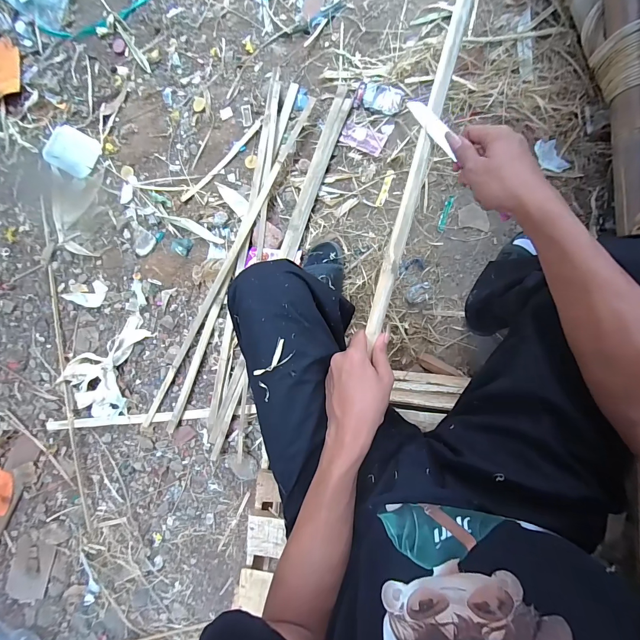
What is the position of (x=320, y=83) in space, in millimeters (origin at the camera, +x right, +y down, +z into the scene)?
(3, -614, 858)

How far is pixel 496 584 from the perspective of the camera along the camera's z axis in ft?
0.835

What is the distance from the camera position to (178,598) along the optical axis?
0.932m

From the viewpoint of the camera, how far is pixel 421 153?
400 mm

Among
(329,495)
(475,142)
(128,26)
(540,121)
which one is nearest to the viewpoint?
(329,495)

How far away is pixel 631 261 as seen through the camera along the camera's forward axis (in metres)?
0.345

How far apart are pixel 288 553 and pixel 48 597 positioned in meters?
1.180

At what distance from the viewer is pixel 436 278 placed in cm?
81.9

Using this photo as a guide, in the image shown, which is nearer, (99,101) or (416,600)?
(416,600)

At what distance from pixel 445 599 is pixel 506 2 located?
116.1 centimetres

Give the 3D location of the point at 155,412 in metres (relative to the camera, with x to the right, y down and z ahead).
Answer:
(-0.461, 0.260, 0.927)

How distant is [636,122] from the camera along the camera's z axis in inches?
20.20

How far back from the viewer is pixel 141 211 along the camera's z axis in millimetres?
936

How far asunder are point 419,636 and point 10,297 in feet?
4.318

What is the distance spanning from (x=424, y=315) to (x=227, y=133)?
0.721 metres

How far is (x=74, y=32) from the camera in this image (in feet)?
3.155

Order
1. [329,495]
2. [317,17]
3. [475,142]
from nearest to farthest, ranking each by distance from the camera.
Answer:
[329,495]
[475,142]
[317,17]

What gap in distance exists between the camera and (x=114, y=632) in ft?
3.144

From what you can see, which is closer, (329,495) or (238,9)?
(329,495)

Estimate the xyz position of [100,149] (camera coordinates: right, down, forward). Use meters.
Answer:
(-0.626, -0.486, 0.948)

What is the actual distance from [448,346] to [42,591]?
140.2cm

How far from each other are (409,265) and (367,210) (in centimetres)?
18.0

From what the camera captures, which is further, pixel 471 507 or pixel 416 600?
pixel 471 507
